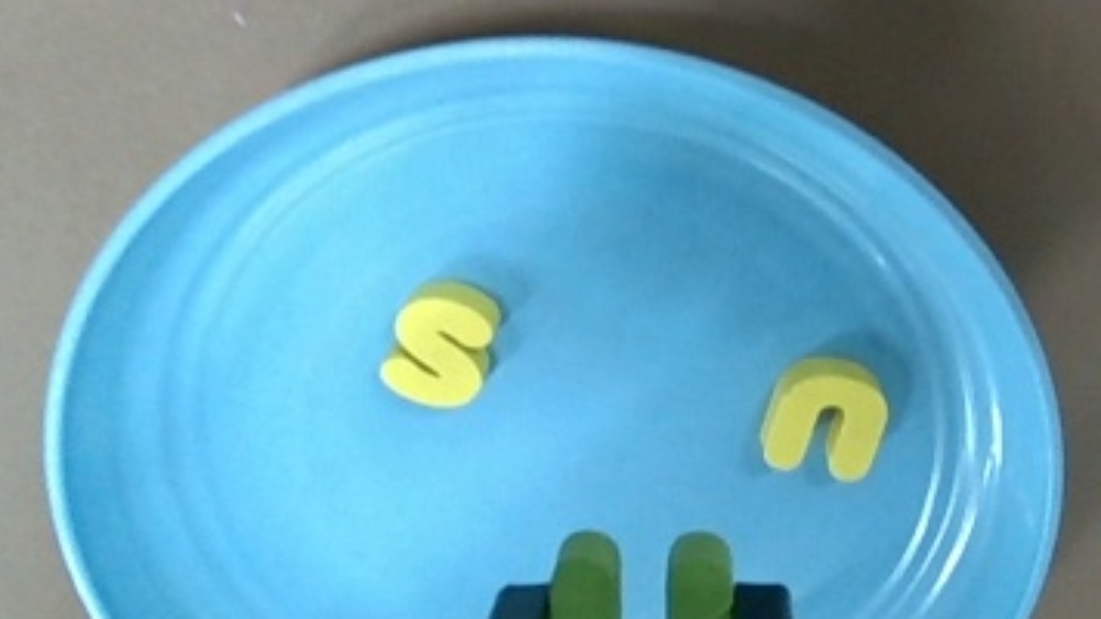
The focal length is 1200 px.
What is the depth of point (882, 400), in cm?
24.0
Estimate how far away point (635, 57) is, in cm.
19.6
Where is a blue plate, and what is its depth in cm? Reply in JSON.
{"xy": [289, 540], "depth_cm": 25.5}
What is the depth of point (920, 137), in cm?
23.3
